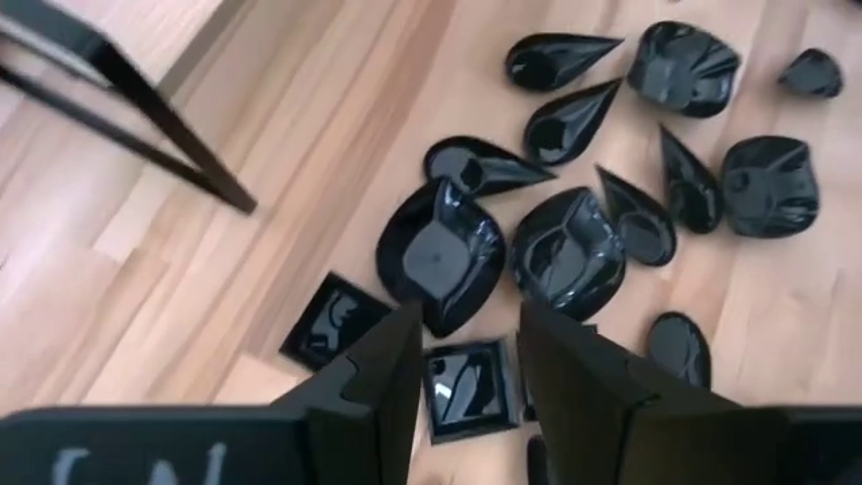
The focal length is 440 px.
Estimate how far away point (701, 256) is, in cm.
35.5
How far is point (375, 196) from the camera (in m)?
0.32
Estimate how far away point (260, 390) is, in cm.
28.7
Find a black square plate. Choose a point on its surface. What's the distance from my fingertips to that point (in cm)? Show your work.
Where the fingertips would meet: pixel (474, 323), depth: about 11.0 cm
Black square plate: pixel (342, 314), depth: about 29.5 cm
Forward = object depth - fingertip depth = 29.5 - 11.0 = 18.5 cm
Right of the fingertips: about -7.2 cm
Down from the fingertips: about 2.7 cm
Total distance = sqrt(forward^2 + right^2 + down^2) = sqrt(18.5^2 + (-7.2)^2 + 2.7^2) = 20.0 cm
